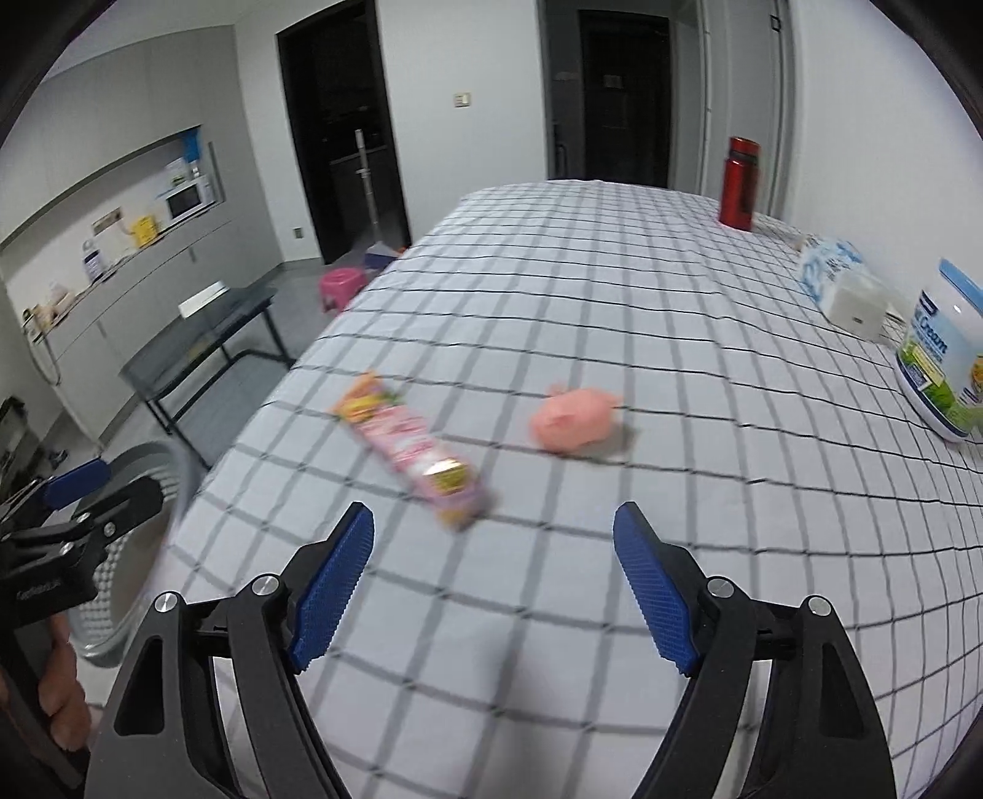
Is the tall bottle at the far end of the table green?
No, it's red.
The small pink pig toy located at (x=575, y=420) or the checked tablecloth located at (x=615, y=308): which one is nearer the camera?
small pink pig toy
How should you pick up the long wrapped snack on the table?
Grip gently across its narrow middle.
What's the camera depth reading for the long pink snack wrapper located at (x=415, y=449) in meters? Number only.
0.198
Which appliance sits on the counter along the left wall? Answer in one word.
Microwave
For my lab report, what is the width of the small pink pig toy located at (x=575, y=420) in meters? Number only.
0.046
